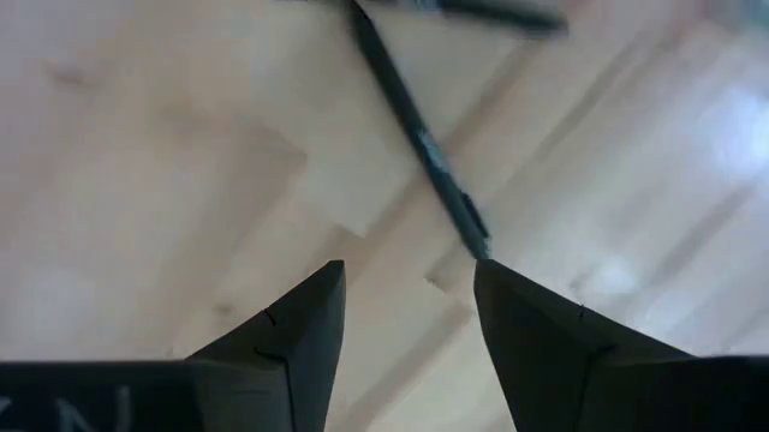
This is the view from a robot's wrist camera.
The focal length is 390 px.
Operator: In the approach direction, what's the distance between the fingertips and the black pen at column 413, row 132? Tell me briefly.
Robot: The black pen at column 413, row 132: 3.5 inches.
Operator: Up or down in my own frame, to aim at the black pen at column 413, row 132? Answer in a sentence.
Robot: That's a move up.
